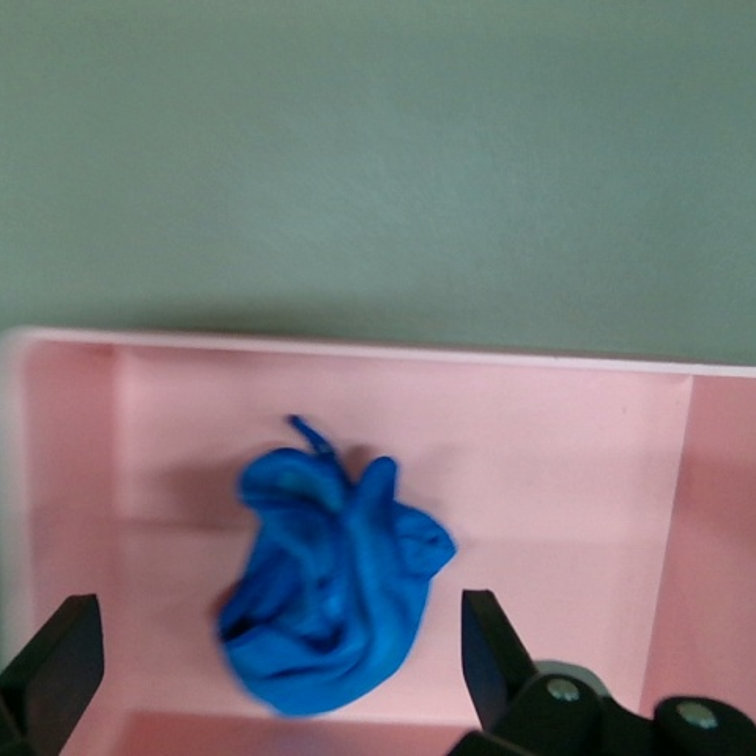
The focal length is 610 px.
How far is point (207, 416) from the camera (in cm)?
31.5
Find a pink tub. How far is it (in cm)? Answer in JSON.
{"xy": [556, 457], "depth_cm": 32.0}
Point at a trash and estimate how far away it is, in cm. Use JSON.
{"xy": [334, 583], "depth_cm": 28.7}
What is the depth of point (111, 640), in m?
0.328
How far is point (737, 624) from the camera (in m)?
0.285
